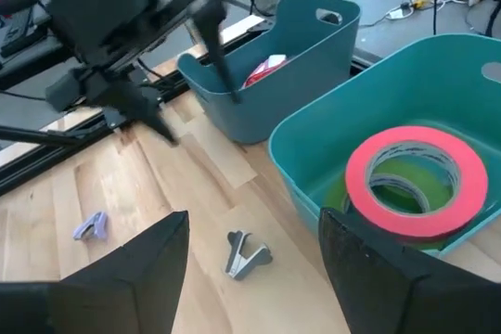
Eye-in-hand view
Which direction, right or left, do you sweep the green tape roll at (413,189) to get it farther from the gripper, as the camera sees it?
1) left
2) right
2
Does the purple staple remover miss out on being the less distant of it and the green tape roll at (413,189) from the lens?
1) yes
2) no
1
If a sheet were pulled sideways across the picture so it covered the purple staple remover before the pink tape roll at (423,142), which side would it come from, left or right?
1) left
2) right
1
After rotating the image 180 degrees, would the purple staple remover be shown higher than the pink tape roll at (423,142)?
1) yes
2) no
1
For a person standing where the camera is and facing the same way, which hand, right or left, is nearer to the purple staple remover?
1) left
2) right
1
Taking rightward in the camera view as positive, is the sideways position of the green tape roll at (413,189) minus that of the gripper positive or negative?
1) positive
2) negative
1
